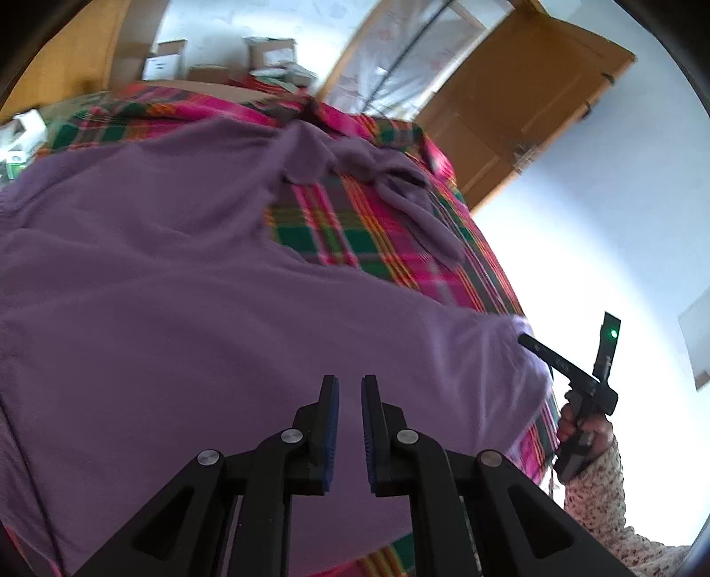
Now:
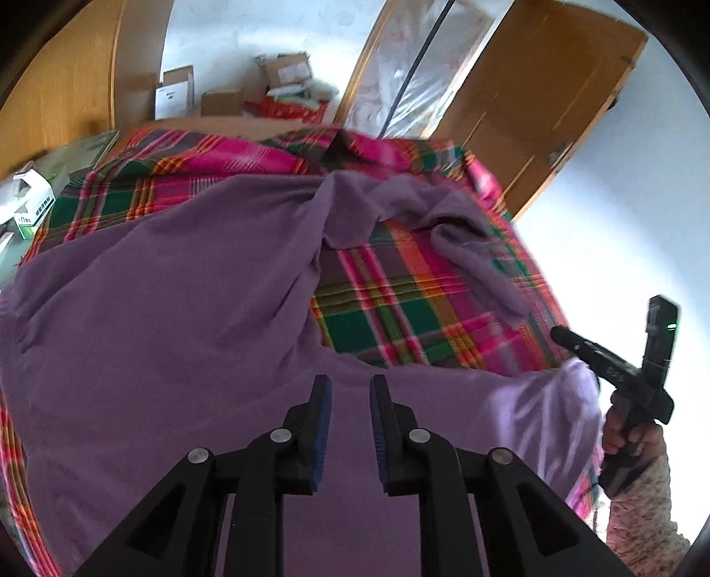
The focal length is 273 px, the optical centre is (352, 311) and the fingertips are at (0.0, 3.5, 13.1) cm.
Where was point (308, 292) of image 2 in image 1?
[264, 203]
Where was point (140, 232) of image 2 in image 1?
[134, 149]
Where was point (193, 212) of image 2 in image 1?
[177, 141]
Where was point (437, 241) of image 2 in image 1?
[382, 189]
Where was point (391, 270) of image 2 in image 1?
[338, 206]
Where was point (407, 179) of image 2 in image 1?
[361, 141]
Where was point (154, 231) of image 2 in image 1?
[145, 149]
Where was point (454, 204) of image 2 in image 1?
[402, 161]
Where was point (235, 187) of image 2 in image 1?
[215, 127]
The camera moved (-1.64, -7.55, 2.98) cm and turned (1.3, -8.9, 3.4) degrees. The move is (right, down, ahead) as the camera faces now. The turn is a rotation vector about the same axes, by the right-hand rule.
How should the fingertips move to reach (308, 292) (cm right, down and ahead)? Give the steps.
Match in image 1: (264, 203)
Lens distortion: too large to triangulate
Depth ≈ 21.0 cm
Right of the camera = (x − centre x) × depth ÷ focal length = (308 − 352) × 21.0 ÷ 273 = -3.4 cm
Down from the camera = (y − centre y) × depth ÷ focal length = (292 − 311) × 21.0 ÷ 273 = -1.5 cm
From the fingertips = (right, down, depth) − fingertips = (-3.4, -1.5, 21.0) − (0.0, 3.5, 13.1) = (-3.4, -5.0, 7.9) cm
Would closing now pinch that exact spot? no
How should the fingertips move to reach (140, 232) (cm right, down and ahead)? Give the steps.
Match in image 1: (134, 149)
Lens distortion: too large to triangulate
Depth ≈ 16.6 cm
Right of the camera ≈ -17.3 cm
Down from the camera ≈ -6.5 cm
From the fingertips = (right, down, depth) − fingertips = (-17.3, -6.5, 16.6) − (0.0, 3.5, 13.1) = (-17.3, -10.0, 3.5) cm
Would closing now pinch that exact spot? no
